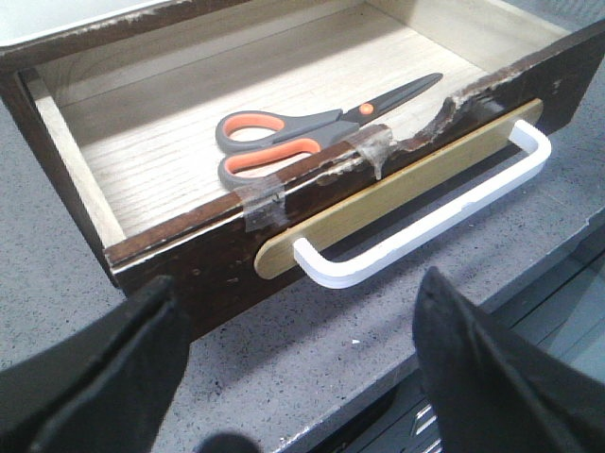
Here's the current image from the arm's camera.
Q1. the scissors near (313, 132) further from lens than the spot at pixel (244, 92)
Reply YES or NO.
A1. NO

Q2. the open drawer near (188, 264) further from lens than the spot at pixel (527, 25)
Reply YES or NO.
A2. NO

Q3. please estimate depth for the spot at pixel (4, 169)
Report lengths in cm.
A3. roughly 51.2 centimeters

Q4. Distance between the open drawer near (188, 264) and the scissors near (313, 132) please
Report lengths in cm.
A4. roughly 15.9 centimeters

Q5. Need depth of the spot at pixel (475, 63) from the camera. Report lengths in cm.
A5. roughly 38.8 centimeters

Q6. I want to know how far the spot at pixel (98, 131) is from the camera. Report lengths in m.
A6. roughly 0.353 meters

